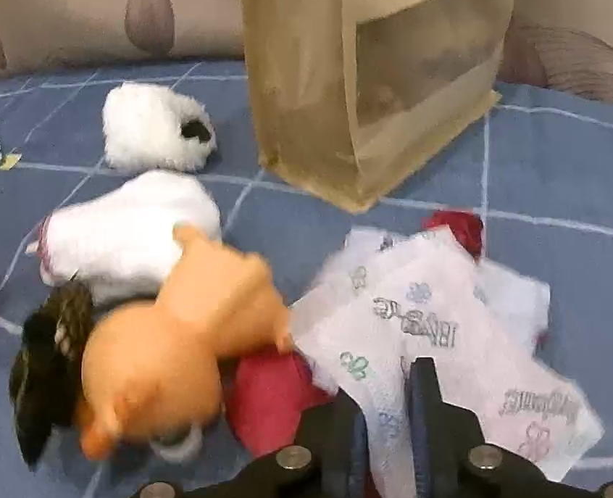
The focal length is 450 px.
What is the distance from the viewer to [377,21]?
165 millimetres

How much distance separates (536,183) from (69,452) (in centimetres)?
26.3

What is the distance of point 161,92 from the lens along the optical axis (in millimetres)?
246

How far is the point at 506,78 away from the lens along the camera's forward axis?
0.312 m

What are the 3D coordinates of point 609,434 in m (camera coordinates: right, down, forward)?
(0.106, 0.068, 0.122)

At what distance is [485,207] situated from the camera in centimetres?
21.2

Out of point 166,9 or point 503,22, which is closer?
point 503,22

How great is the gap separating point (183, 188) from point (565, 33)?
0.294 meters

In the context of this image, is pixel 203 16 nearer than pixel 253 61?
No

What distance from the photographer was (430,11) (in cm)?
18.7

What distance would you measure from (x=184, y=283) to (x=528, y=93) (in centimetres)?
29.1

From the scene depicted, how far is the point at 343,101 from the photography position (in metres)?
0.180

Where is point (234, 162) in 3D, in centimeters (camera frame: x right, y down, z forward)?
(-4.4, -5.2, 26.3)

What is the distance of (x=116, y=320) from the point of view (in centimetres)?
12.9

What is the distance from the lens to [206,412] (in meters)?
0.128

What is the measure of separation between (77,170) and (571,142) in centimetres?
33.7

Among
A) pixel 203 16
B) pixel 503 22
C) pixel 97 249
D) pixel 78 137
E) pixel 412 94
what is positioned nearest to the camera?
pixel 97 249

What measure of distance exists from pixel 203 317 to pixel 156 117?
0.496 feet

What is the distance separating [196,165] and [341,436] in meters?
0.200

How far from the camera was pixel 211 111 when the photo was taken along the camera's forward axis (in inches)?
12.19

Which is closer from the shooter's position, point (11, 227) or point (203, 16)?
point (11, 227)

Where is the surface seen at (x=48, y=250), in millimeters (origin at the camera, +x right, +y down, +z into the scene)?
(-115, 0, 173)

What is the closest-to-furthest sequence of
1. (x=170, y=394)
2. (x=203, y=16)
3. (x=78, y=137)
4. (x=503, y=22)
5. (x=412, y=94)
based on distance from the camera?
(x=170, y=394)
(x=412, y=94)
(x=503, y=22)
(x=78, y=137)
(x=203, y=16)
